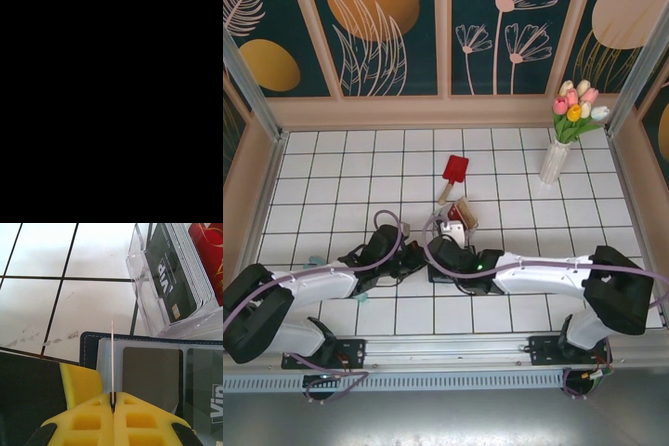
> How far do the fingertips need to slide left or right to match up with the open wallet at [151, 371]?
Right by 3.1cm
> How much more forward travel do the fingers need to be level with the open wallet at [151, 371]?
Roughly 4.8cm
